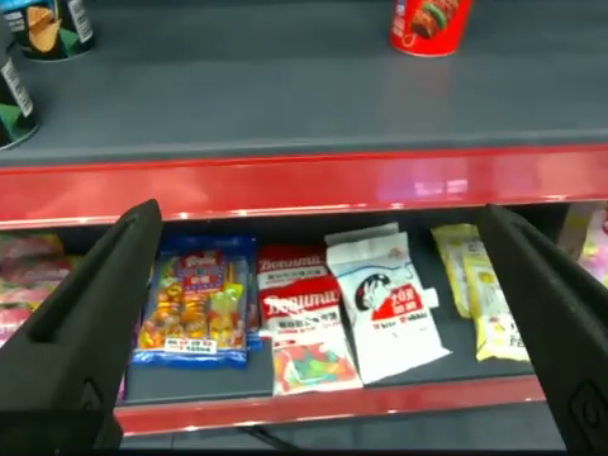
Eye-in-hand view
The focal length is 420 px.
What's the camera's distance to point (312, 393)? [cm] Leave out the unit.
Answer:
58.2
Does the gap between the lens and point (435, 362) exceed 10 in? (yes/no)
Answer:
Yes.
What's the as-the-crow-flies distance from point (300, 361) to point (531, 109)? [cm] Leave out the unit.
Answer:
43.2
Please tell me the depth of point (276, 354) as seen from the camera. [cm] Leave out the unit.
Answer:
59.9
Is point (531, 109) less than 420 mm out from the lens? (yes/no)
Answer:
Yes.
